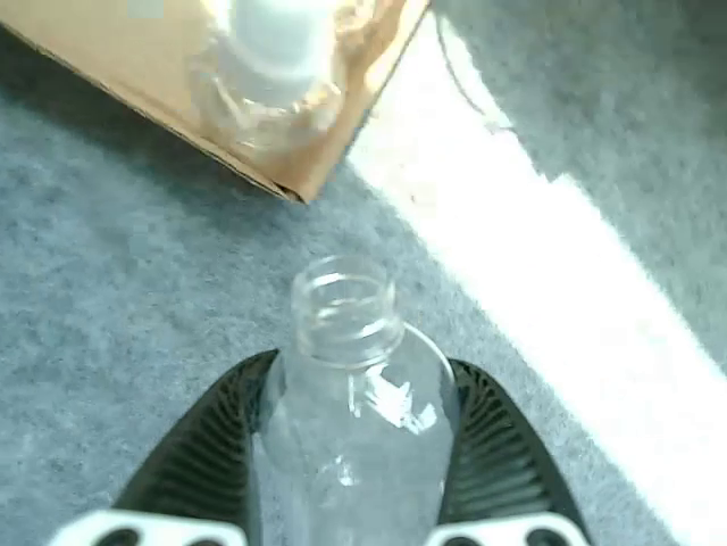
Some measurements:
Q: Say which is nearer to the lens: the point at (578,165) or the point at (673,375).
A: the point at (578,165)
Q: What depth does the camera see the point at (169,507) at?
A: about 7.8 centimeters
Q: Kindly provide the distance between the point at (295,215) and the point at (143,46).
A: about 8.6 centimeters
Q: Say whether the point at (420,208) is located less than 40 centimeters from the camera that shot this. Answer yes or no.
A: yes
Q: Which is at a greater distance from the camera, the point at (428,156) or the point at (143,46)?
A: the point at (428,156)
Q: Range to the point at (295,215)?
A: about 22.4 centimeters
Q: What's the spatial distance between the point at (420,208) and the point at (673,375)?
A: about 18.8 centimeters
